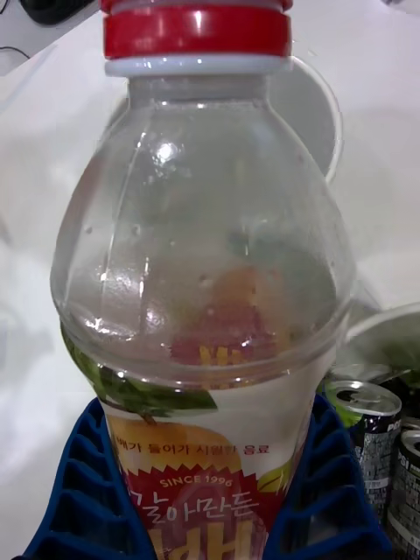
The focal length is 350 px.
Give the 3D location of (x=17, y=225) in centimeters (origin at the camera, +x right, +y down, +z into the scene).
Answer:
(-32.6, -9.9, 59.1)

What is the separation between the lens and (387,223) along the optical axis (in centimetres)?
45.5

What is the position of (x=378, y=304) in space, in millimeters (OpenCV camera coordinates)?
(217, 28, 432)

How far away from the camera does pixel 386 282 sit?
0.439 meters

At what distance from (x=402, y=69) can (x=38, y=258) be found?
641mm

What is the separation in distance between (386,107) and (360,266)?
25.1 centimetres

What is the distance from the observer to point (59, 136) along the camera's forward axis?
62.9 centimetres

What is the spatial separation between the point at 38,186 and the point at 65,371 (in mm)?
331

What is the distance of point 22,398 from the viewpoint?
0.499m

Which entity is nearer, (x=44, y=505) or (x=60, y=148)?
(x=44, y=505)

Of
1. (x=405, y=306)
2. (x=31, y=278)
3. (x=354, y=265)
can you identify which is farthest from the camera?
(x=31, y=278)

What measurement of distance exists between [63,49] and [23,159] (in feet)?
0.849

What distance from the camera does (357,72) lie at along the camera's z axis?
529 mm

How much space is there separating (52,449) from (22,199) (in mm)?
418

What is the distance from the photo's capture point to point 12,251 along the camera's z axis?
577mm

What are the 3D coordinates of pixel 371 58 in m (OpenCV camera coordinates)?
(0.257, -0.350, 0.529)

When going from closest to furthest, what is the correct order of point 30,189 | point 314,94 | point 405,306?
point 314,94 < point 405,306 < point 30,189

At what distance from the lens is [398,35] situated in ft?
1.734

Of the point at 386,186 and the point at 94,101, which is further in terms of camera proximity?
the point at 94,101

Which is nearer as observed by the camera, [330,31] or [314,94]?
[314,94]

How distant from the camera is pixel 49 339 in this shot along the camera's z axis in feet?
1.702

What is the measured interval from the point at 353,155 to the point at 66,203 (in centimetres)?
46.0

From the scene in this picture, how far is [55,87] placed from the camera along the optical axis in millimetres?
666
